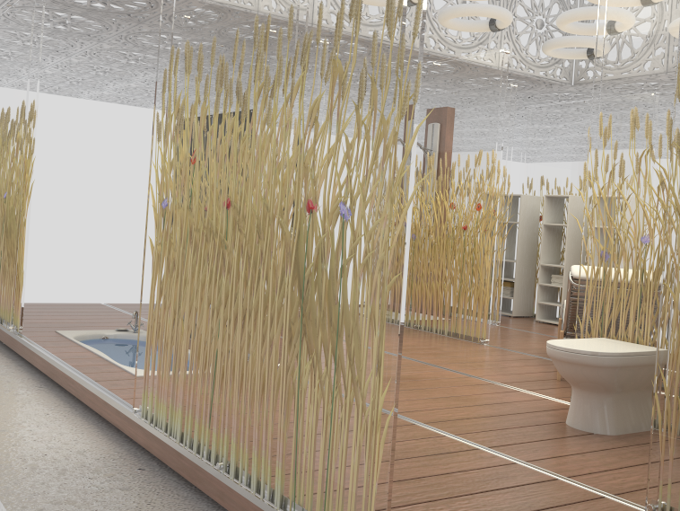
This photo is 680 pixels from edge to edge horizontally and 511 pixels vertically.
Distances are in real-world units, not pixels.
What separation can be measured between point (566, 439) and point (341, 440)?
6.44ft

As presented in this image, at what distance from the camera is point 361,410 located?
2303 mm

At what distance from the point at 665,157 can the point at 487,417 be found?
1.68m

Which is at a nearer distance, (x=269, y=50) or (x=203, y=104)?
(x=269, y=50)

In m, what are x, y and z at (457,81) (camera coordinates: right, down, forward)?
(1.10, -1.63, 7.42)

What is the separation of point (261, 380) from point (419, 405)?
1872 millimetres

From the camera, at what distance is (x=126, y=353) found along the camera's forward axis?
555 centimetres

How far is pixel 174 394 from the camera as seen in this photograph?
11.0ft

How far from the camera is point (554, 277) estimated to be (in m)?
9.22

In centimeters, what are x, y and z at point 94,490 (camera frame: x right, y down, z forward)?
(-98, 94, 318)

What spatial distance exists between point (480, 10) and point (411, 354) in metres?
3.33

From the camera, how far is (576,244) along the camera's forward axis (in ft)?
29.9

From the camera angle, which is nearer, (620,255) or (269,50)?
(269,50)

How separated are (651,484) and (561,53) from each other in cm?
684

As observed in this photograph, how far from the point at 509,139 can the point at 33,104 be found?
5021 millimetres

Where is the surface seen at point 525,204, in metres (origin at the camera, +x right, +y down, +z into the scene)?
(2.21, -0.62, 9.62)

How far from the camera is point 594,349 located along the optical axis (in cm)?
405

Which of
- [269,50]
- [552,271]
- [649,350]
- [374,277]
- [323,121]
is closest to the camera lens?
[374,277]

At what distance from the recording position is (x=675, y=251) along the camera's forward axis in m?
2.90

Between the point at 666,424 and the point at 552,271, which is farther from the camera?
the point at 552,271

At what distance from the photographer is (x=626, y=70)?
14.8 ft

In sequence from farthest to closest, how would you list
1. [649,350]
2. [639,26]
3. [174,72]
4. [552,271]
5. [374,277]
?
[552,271] → [639,26] → [649,350] → [174,72] → [374,277]

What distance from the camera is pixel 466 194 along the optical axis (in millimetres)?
7286
